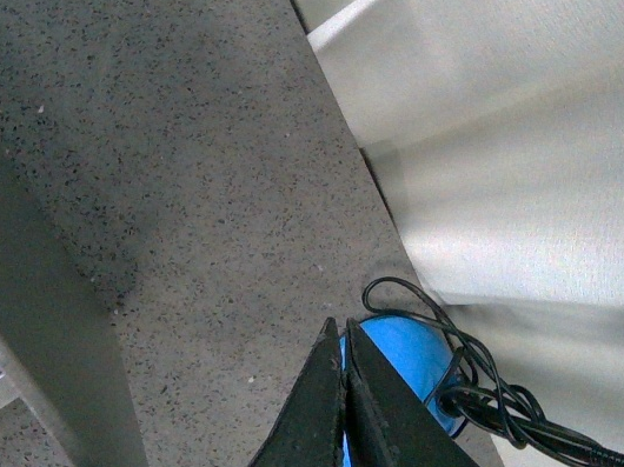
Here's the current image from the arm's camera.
The picture puts point (250, 385) at a depth of 30.5 cm.
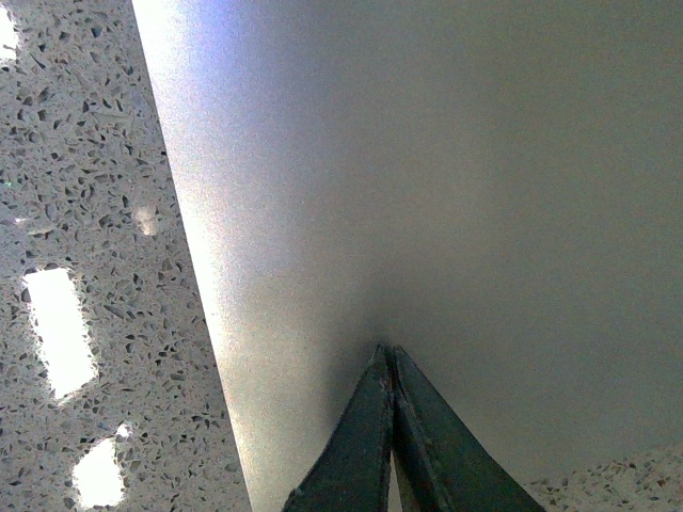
The picture puts point (544, 171) at a depth of 10.2 cm.
